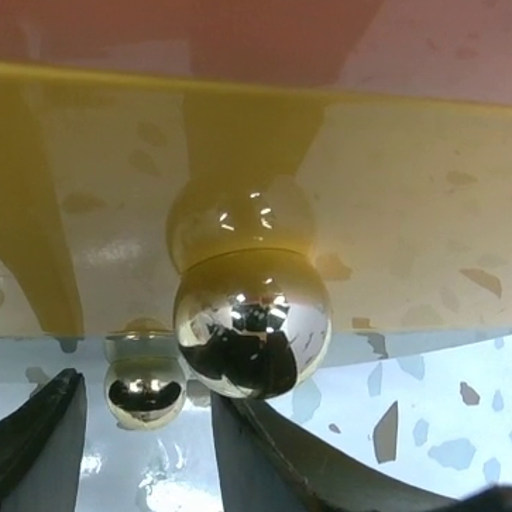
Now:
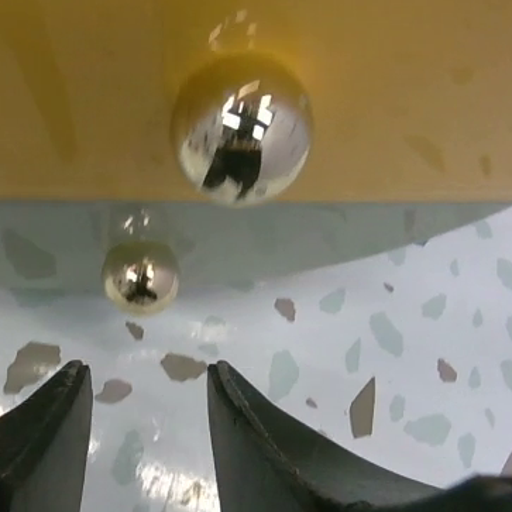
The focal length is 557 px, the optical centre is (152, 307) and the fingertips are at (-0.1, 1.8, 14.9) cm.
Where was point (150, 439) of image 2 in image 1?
[173, 467]
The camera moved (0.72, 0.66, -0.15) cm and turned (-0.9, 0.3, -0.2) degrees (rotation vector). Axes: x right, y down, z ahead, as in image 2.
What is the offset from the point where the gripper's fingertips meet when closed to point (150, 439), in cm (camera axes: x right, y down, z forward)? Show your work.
In image 1: (173, 467)
Lens distortion: small
Corrected for the turn = (173, 467) rotated by (0.9, -0.3, 0.2) degrees = (169, 458)
Parallax in x = 169 − 150 = 19 px
Pixels from centre = 169 − 152 = 17 px
Depth = (focal length × move right − pixels from centre × move ahead) ÷ parallax = (557 × 0.72 − 17 × (-0.15)) ÷ 19 = (401.04 − (-2.55)) ÷ 19 = 403.59 ÷ 19 = 21.2 cm
Right of the camera = (x − centre x) × depth ÷ focal length = (150 − 152) × 21.2 ÷ 557 = -0.1 cm
Down from the camera = (y − centre y) × depth ÷ focal length = (439 − 307) × 21.2 ÷ 557 = 5.0 cm
From the fingertips = (right, down, depth) − fingertips = (-0.1, 5.0, 21.2) − (-0.1, 1.8, 14.9) = (0.0, 3.2, 6.3) cm
If I closed now, would that point be between the fingertips? no
